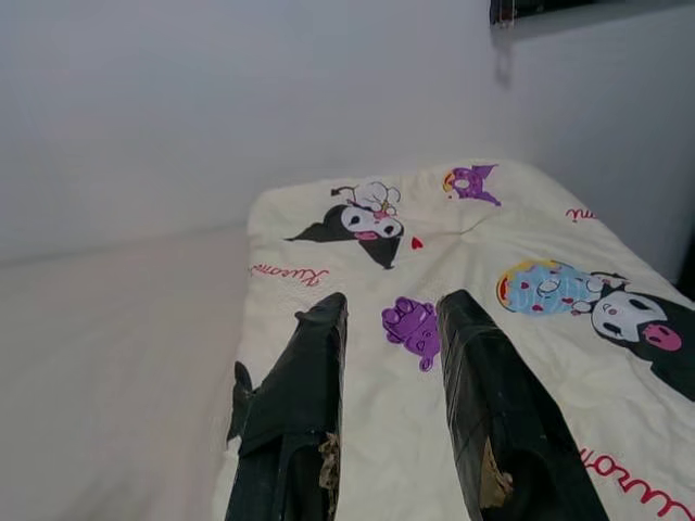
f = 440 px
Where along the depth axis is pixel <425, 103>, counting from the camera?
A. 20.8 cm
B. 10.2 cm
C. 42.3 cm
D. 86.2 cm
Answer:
D
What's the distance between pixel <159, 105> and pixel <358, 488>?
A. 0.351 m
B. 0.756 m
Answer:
B
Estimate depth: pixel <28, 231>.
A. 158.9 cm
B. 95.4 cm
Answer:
B
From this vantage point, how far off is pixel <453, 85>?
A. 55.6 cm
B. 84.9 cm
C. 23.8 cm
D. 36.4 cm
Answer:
B
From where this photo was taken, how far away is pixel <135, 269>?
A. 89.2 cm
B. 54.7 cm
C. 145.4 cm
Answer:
A
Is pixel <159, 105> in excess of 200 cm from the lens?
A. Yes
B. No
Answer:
B
